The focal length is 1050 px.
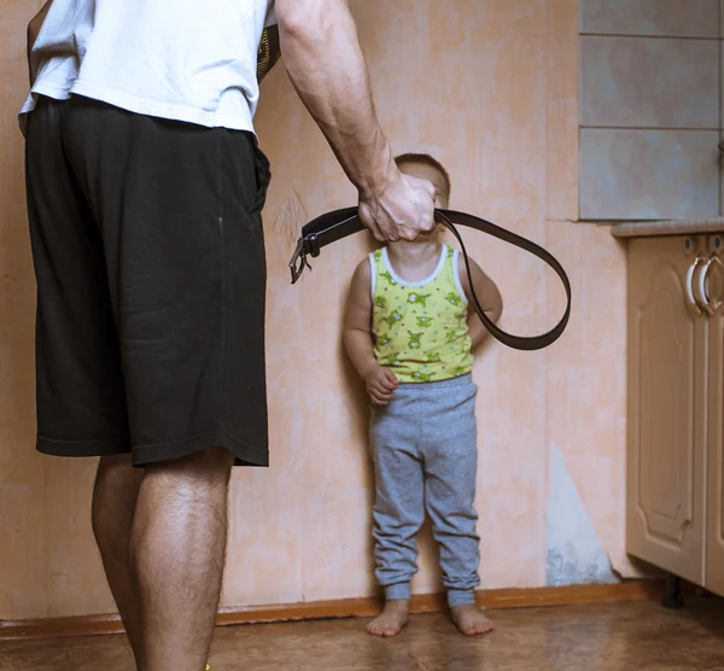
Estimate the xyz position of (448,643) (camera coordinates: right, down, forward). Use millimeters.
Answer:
(175, 626, 2129)

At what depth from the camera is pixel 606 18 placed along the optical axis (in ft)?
7.77

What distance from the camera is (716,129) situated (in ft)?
7.95

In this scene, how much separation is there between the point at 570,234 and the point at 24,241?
1.20m

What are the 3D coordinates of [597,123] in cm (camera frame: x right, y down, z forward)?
(54, -48, 238)

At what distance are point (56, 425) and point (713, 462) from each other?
4.48ft

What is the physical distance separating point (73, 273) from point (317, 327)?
1.09 metres

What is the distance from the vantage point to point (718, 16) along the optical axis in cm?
241

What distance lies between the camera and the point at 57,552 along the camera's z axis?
2223mm

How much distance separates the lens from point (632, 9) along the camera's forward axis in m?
2.37

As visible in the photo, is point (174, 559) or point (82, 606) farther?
point (82, 606)

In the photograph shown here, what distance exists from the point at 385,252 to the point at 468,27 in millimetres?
545

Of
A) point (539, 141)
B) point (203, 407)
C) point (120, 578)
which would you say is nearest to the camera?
point (203, 407)

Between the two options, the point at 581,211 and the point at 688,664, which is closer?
the point at 688,664

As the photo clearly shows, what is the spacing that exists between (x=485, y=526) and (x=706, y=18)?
127cm

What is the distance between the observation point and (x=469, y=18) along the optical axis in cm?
233

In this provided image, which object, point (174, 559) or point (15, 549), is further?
point (15, 549)

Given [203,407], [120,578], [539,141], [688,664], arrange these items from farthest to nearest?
1. [539,141]
2. [688,664]
3. [120,578]
4. [203,407]

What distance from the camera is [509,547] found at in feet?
7.91

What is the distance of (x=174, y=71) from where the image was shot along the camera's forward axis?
3.68 feet

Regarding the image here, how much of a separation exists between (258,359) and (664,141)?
1536mm

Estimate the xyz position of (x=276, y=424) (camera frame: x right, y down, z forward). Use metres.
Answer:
(-0.19, 0.20, 2.30)

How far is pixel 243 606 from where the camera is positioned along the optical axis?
7.55 feet
